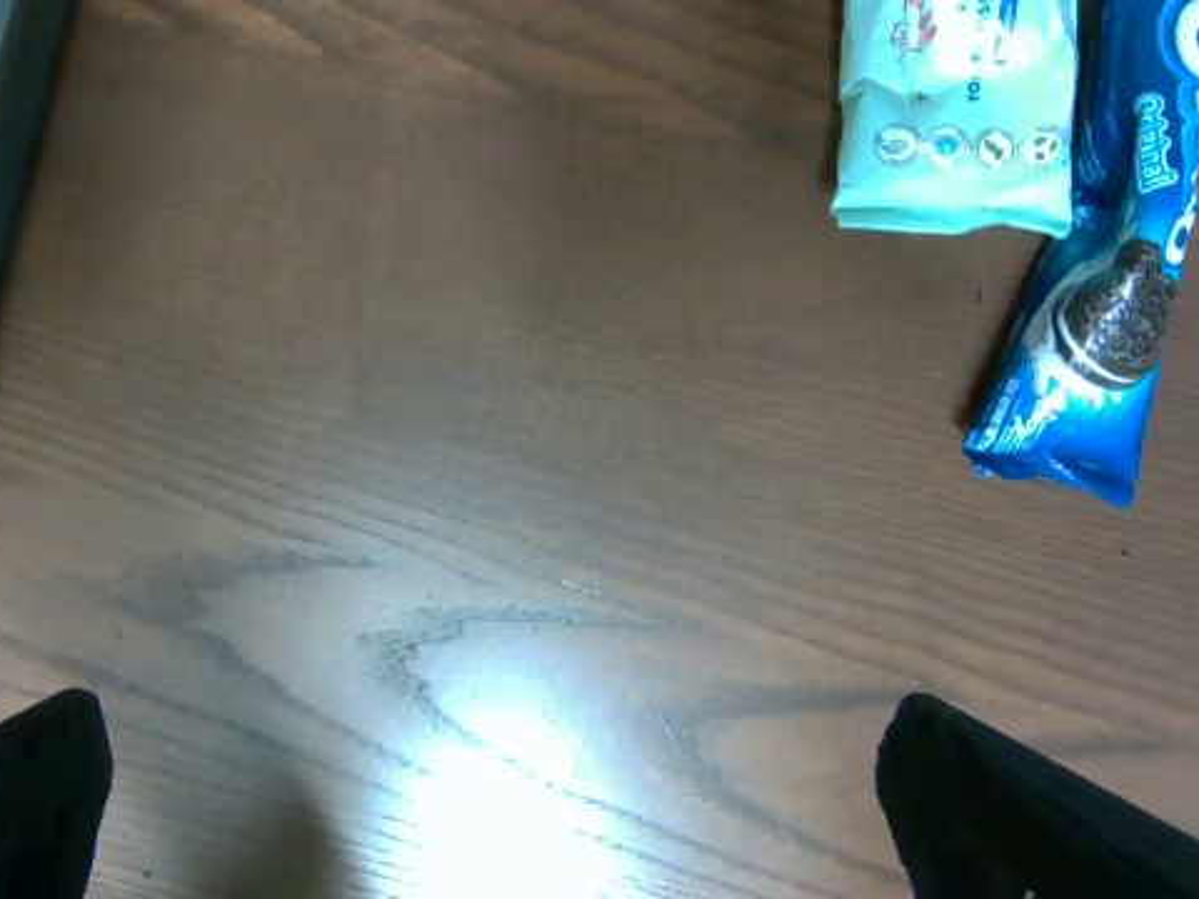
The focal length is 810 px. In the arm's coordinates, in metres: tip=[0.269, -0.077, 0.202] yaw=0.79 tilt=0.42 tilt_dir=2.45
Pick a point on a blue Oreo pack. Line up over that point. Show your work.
Blue Oreo pack: at (1177, 48)
Where the gripper would land: (505, 519)
Error right in the picture ≈ 0.203 m
Error up in the picture ≈ 0.152 m
Picture right, in the arm's axes = (cos(yaw), sin(yaw)) = (cos(0.79), sin(0.79)) = (0.704, 0.710)
Picture up, in the arm's axes = (-sin(yaw), cos(yaw)) = (-0.710, 0.704)
Move = error right × picture right + error up × picture up = 0.203 × (0.704, 0.710) + 0.152 × (-0.710, 0.704) = (0.035, 0.251) m
Target = tip + move = (0.269, -0.077) + (0.035, 0.251) = (0.304, 0.174) m
Distance to move = √(0.035² + 0.251²) = 0.253 m
Lined up to begin with (within 0.02 m)? 0.253 ≥ 0.02, so no
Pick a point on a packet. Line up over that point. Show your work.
Packet: at (957, 96)
Where the gripper would land: (505, 519)
Error right in the picture ≈ 0.145 m
Error up in the picture ≈ 0.144 m
Picture right, in the arm's axes = (cos(yaw), sin(yaw)) = (cos(0.79), sin(0.79)) = (0.704, 0.710)
Picture up, in the arm's axes = (-sin(yaw), cos(yaw)) = (-0.710, 0.704)
Move = error right × picture right + error up × picture up = 0.145 × (0.704, 0.710) + 0.144 × (-0.710, 0.704) = (0.000, 0.204) m
Target = tip + move = (0.269, -0.077) + (0.000, 0.204) = (0.269, 0.127) m
Distance to move = √(0.000² + 0.204²) = 0.204 m
Lined up to begin with (within 0.02 m)? 0.204 ≥ 0.02, so no
